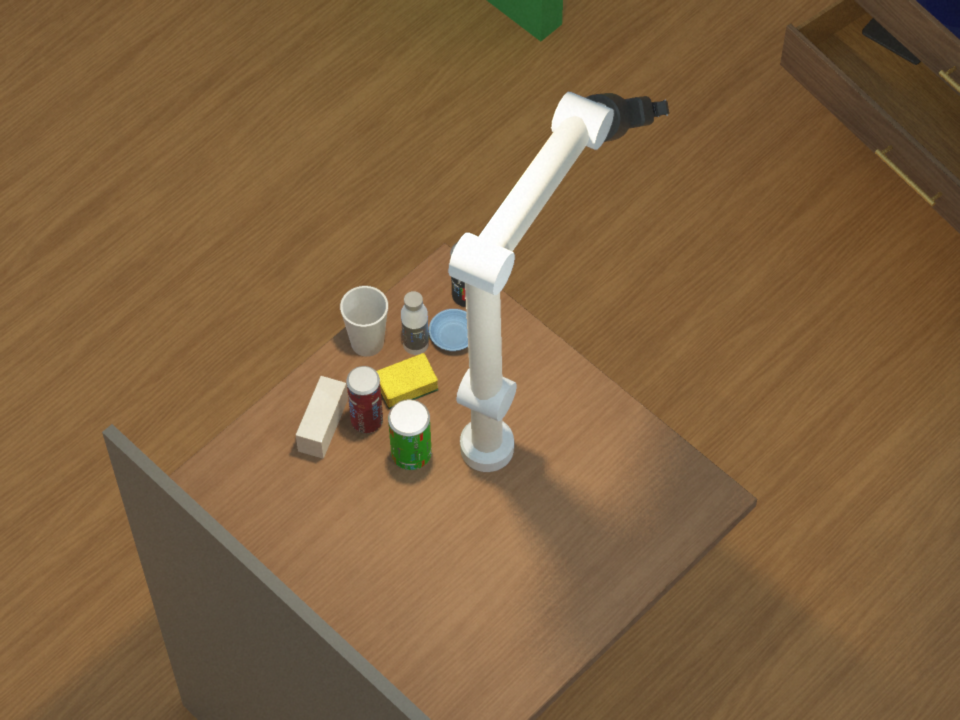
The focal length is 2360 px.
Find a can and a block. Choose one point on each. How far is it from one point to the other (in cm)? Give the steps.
Can: pixel (410, 434), depth ≈ 371.5 cm
Block: pixel (322, 417), depth ≈ 380.5 cm
Offset in the image plane ≈ 14.6 cm
Depth offset = 380.5 - 371.5 = 9.0 cm
Straight-line distance = sqrt(offset in the image plane^2 + depth offset^2) = sqrt(14.6^2 + 9.0^2) = 17.2 cm
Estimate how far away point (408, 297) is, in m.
3.82
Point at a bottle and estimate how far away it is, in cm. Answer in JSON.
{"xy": [414, 324], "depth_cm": 384.7}
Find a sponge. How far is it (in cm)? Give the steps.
Location: (407, 380)
Edge pixels: (381, 390), (432, 371)
Apparent size = sqrt((432 - 381)^2 + (390 - 371)^2) = 54 px
Physical size ≈ 9.1 cm
Distance from the camera = focal length * physical size / apparent size = 2360 * 9.1 / 54 = 397.7 cm
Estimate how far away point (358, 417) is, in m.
3.81
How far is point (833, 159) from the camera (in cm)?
513.9
